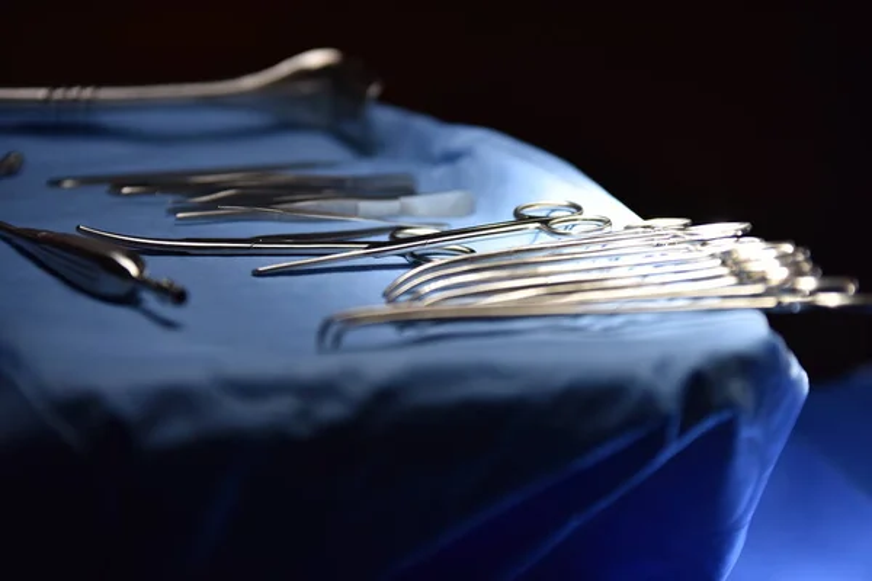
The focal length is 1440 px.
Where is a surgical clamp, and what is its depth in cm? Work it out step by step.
Position in the image: (276, 243)
Edges: (76, 228), (471, 252)
Size in the image = sqrt((471 - 76)^2 + (252 - 228)^2) = 396 px
True size: about 19.4 cm
Depth = focal length * true size / size in the image = 1440 * 19.4 / 396 = 70.5 cm
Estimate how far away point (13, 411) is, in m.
0.564
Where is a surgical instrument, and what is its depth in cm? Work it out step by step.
Position in the image: (589, 308)
Edges: (319, 330), (868, 295)
Size in the image = sqrt((868 - 319)^2 + (330 - 295)^2) = 550 px
True size: about 23.2 cm
Depth = focal length * true size / size in the image = 1440 * 23.2 / 550 = 60.7 cm
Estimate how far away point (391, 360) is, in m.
0.581
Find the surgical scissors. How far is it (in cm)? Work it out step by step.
Position in the image: (473, 233)
Edges: (255, 270), (606, 218)
Size in the image = sqrt((606 - 255)^2 + (270 - 218)^2) = 355 px
True size: about 18.0 cm
Depth = focal length * true size / size in the image = 1440 * 18.0 / 355 = 73.0 cm
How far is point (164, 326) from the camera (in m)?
0.609
